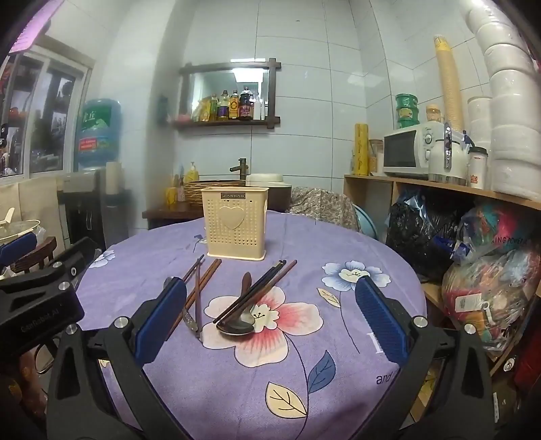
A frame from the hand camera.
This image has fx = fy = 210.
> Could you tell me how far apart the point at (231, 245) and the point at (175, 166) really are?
1258 millimeters
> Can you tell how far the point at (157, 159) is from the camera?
1178 millimeters
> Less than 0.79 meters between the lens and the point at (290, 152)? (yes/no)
no
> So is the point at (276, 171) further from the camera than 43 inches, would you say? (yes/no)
yes
